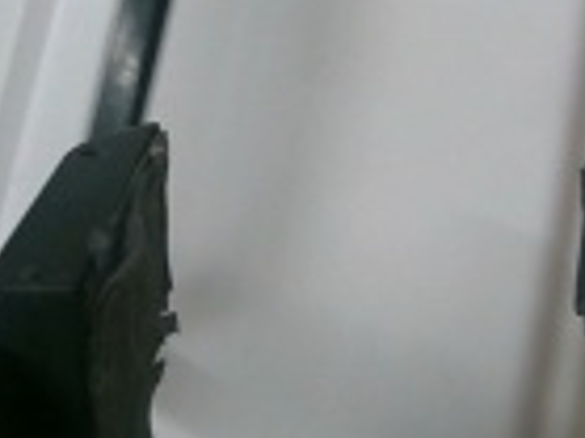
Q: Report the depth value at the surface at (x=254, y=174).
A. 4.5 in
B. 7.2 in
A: B
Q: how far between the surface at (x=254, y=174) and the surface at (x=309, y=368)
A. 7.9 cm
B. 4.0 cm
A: B
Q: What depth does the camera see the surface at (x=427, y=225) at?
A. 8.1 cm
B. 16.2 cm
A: B
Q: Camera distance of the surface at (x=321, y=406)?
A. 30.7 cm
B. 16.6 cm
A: B
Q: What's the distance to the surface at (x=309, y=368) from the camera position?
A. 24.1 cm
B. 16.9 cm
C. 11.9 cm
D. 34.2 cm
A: B
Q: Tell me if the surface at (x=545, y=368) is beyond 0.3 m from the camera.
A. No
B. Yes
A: A
